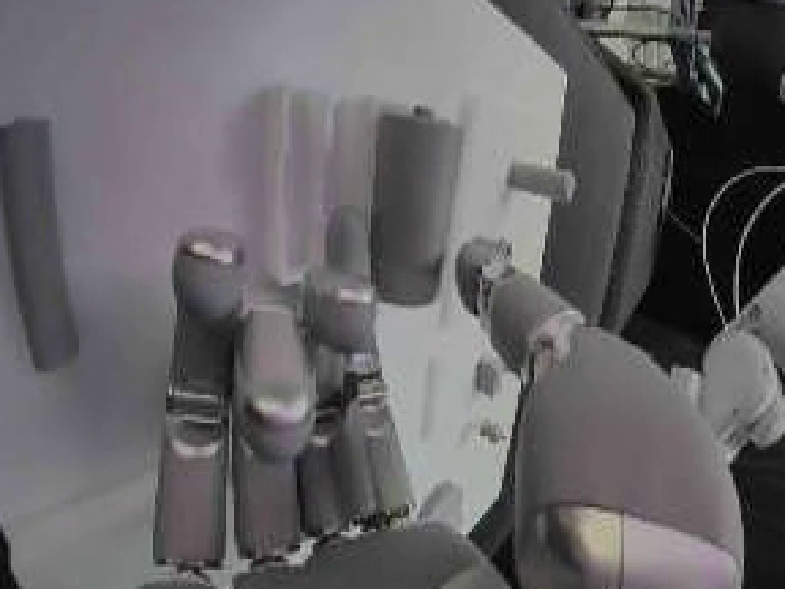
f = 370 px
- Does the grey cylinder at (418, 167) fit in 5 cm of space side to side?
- yes
